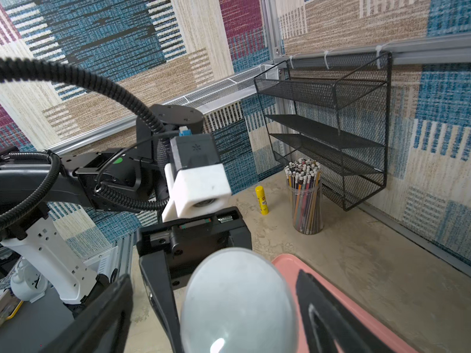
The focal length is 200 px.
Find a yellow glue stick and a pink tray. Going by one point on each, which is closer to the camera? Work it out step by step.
Yellow glue stick: pixel (259, 189), depth ≈ 63.3 cm
Pink tray: pixel (286, 262), depth ≈ 50.8 cm
Compare the depths: 50.8 < 63.3
Closer to the camera: pink tray
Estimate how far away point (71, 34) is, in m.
0.531
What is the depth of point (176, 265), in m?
0.182
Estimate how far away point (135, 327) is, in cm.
50.4
